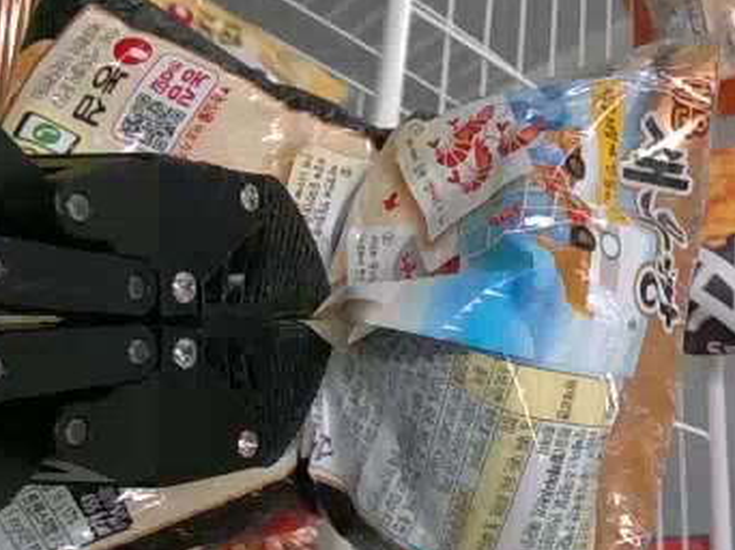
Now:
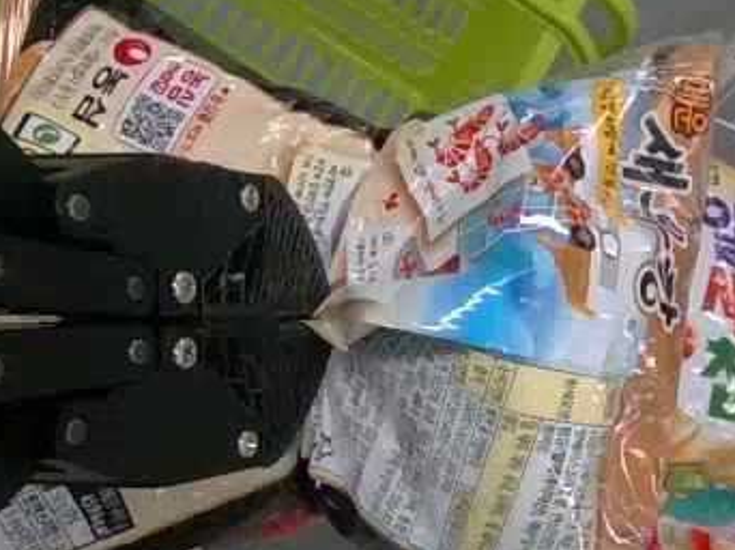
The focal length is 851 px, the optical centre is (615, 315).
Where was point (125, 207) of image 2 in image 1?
on the gripper
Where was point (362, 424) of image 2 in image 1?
moved
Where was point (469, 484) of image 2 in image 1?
moved
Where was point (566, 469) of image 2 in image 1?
moved
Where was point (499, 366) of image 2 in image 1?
moved
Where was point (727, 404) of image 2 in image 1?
hidden
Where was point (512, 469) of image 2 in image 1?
moved
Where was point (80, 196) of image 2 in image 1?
on the gripper
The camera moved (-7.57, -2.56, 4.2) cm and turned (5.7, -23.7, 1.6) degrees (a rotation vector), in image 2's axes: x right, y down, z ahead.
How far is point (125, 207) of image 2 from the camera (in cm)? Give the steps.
Match in image 1: it moves with the camera, so can't triangulate
Estimated depth ≈ 12.3 cm
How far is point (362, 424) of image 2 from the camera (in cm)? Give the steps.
Match in image 1: it moved, so can't triangulate
Estimated depth ≈ 17.8 cm
